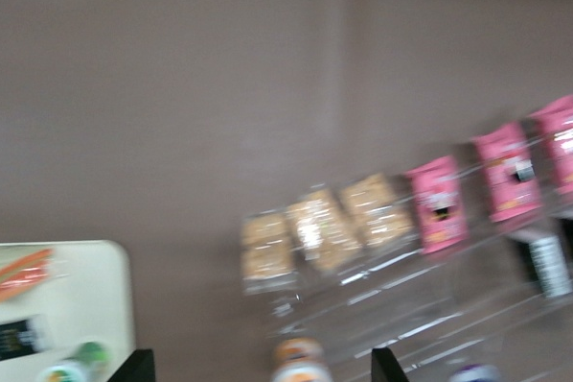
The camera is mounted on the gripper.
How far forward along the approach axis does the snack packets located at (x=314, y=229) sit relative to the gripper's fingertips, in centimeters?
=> approximately 37.4 centimeters
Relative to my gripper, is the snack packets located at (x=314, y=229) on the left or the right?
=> right
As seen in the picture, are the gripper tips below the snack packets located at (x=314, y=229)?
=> yes
